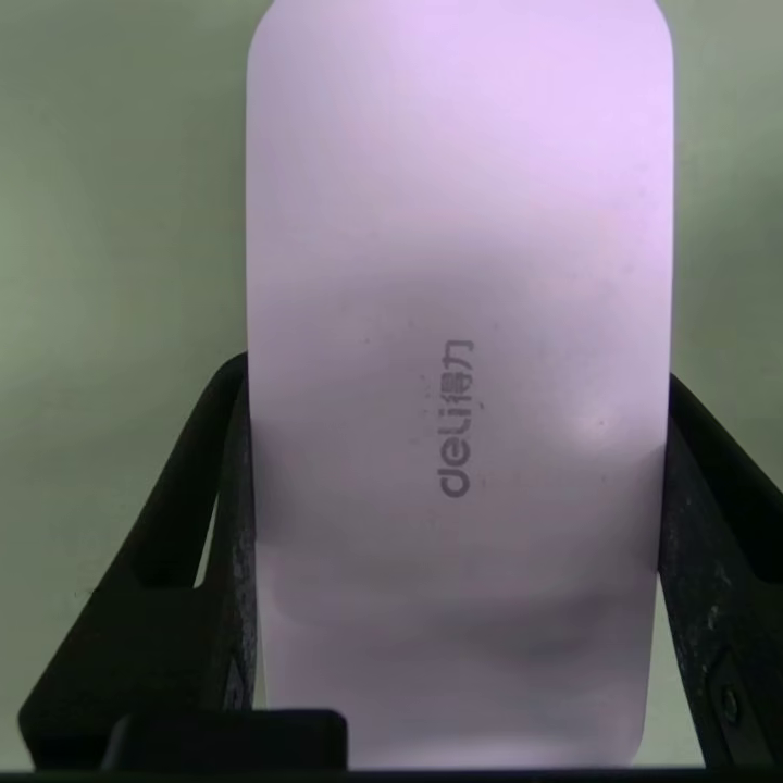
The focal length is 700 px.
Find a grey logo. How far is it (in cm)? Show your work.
Pixel: (455, 414)
Endpoints: (453, 497), (456, 341)
Size in the image = √((456 − 453)² + (497 − 341)²) = 156 px
True size ≈ 2.4 cm
Depth = focal length × true size ÷ size in the image = 700 × 2.4 ÷ 156 = 10.8 cm
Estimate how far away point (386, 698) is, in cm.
11.7
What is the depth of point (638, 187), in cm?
10.2
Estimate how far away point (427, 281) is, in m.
0.106
